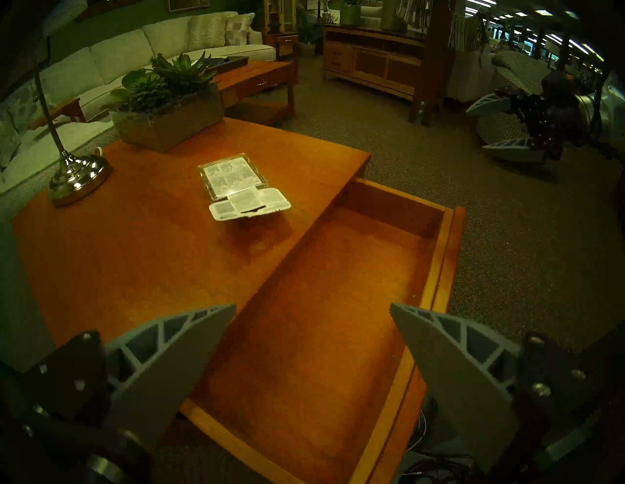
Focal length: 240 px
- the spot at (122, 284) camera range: 264mm
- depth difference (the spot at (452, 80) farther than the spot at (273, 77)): 477mm
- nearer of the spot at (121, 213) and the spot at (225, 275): the spot at (225, 275)
